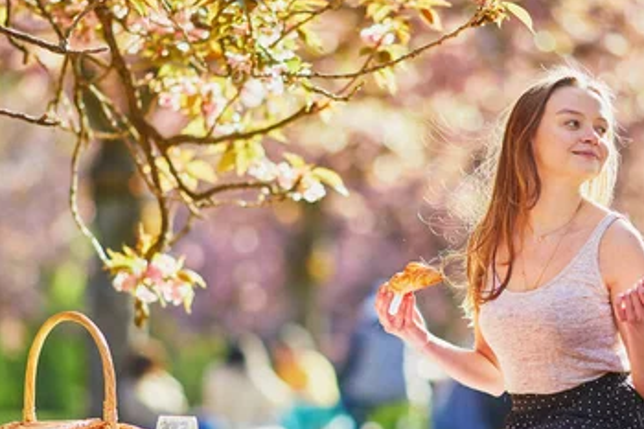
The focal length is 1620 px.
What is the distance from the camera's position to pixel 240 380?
56.5 feet

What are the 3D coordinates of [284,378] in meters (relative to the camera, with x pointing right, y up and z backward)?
(-0.46, -1.98, -19.49)

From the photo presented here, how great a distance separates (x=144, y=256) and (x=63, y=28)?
103 cm

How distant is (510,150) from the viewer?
5.75 m

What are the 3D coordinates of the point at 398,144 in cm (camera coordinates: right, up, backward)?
(91, 84, -1936)

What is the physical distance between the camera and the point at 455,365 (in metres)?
5.83

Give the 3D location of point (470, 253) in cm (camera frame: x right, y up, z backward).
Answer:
(53, -14, -579)

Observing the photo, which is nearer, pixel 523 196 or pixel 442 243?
pixel 523 196

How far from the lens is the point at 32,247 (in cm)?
3351

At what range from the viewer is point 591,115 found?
18.3ft

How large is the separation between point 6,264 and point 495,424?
1831 cm

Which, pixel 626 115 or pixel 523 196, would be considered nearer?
pixel 523 196

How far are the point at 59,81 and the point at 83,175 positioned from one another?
22.5 m

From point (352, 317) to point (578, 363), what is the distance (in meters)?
27.1

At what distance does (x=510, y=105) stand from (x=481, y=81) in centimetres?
1197

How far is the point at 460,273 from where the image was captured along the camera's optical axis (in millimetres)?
5909

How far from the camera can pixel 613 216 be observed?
17.9 feet

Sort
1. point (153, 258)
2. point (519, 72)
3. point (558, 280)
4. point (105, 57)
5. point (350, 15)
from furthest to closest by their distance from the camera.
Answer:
point (519, 72)
point (350, 15)
point (105, 57)
point (153, 258)
point (558, 280)

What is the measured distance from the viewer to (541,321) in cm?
535

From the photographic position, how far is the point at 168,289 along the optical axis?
651 cm

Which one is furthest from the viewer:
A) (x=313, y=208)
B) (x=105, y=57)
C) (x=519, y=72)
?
(x=313, y=208)

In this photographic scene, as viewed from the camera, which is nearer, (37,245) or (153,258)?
(153,258)

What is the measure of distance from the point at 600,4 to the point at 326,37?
8.83 feet
